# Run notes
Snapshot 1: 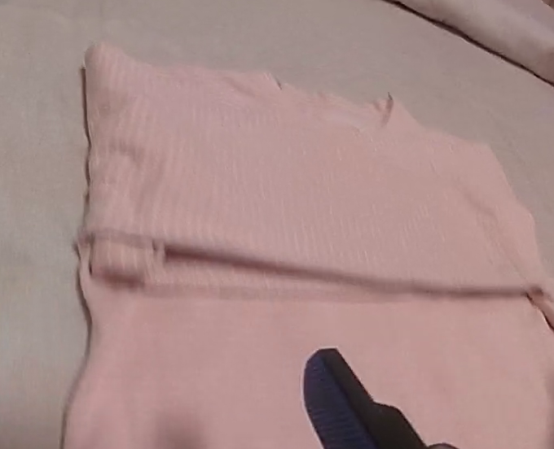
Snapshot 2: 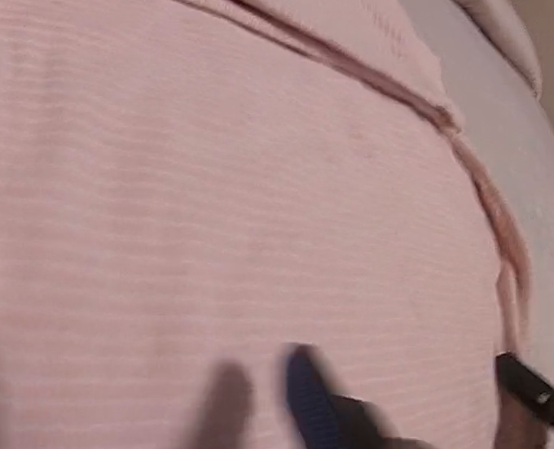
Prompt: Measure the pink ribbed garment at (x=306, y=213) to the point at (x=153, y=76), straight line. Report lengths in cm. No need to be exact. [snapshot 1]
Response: 14 centimetres

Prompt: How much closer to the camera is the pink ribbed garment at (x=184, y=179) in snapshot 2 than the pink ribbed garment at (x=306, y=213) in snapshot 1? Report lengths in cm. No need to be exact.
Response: 14 centimetres

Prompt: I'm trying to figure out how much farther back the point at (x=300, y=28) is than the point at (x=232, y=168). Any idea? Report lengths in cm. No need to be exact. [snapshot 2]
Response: 8 centimetres

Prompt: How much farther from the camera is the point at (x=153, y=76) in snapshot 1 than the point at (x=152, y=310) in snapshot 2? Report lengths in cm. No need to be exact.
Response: 19 centimetres

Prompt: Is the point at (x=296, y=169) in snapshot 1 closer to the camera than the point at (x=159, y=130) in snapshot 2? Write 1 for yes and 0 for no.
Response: 0

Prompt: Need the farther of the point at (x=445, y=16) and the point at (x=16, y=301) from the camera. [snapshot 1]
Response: The point at (x=445, y=16)

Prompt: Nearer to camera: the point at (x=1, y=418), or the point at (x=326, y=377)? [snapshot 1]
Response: The point at (x=326, y=377)

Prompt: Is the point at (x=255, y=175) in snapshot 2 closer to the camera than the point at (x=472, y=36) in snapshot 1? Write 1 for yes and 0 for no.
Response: 1

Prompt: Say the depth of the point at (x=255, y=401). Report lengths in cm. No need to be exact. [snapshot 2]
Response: 14 centimetres

